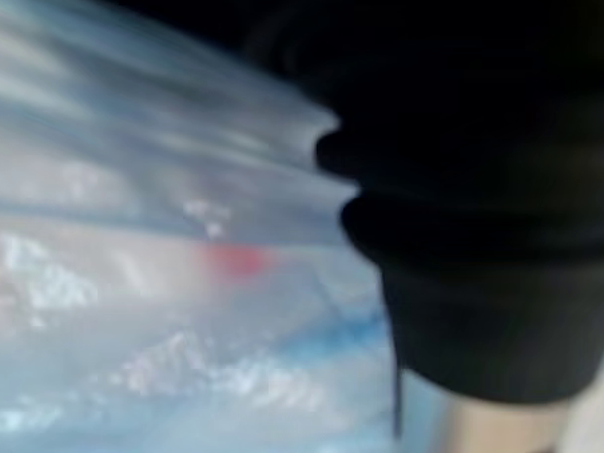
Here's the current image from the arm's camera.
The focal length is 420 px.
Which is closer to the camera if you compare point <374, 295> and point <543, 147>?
Point <543, 147>
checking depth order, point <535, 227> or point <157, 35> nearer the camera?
Point <535, 227>
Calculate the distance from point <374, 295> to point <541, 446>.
7.1 centimeters
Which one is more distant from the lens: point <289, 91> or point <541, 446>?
Point <289, 91>
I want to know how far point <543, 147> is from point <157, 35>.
11.9 centimeters
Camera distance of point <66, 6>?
14.4 centimeters
